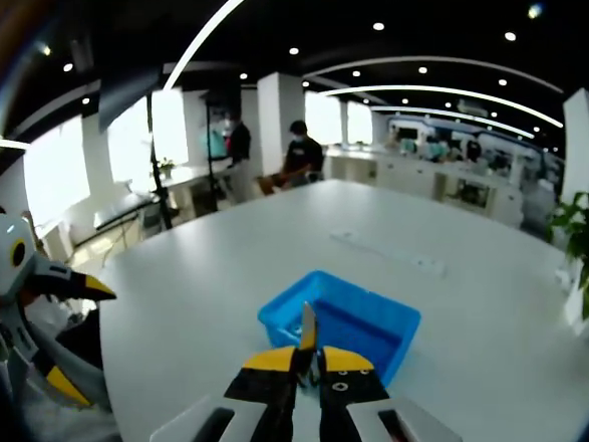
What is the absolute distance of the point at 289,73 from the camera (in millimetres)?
3209

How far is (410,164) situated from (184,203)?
2.94 meters

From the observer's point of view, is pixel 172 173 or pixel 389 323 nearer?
pixel 389 323

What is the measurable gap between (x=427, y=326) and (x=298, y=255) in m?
0.30

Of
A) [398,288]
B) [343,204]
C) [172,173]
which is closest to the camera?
[398,288]

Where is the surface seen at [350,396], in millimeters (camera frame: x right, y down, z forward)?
(18, 59, 52)

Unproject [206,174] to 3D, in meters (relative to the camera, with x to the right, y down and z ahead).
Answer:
(-0.919, -0.500, 2.054)

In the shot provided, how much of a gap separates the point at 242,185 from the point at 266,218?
6.084 ft

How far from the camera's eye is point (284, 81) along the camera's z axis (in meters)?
3.21

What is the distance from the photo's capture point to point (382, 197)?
858mm

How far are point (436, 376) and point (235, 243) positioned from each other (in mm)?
507

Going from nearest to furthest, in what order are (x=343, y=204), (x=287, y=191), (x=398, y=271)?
(x=398, y=271) → (x=343, y=204) → (x=287, y=191)

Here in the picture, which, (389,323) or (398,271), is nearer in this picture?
(389,323)

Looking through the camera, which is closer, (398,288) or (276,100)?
(398,288)

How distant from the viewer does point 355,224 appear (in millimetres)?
599

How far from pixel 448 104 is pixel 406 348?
5.80 metres

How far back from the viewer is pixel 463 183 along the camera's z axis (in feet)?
10.57

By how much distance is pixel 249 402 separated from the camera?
4.8 cm

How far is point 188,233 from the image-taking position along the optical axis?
2.035 feet

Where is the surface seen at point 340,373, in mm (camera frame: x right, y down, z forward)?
(18, 61, 68)

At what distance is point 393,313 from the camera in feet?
0.77

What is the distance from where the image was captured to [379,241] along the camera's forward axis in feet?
1.63

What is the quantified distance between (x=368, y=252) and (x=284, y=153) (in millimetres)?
3527
